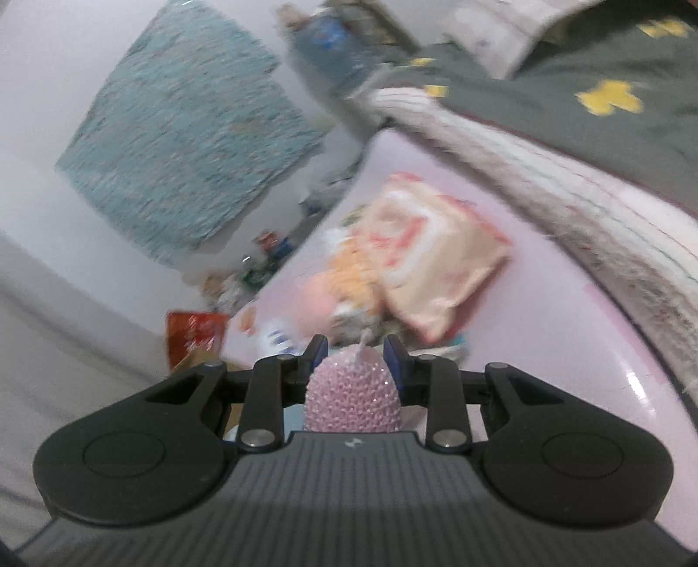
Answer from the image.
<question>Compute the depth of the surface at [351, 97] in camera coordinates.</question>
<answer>~1.506 metres</answer>
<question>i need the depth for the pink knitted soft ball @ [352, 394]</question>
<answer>~0.082 metres</answer>
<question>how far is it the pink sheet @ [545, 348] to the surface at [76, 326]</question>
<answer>~2.052 metres</answer>
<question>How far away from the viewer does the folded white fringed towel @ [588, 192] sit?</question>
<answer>~0.204 metres</answer>
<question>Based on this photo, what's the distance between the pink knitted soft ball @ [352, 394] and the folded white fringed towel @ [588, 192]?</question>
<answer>~0.242 metres</answer>
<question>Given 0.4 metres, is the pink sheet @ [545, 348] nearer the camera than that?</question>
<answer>Yes</answer>
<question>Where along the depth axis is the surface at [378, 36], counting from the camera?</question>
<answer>~1.446 metres</answer>
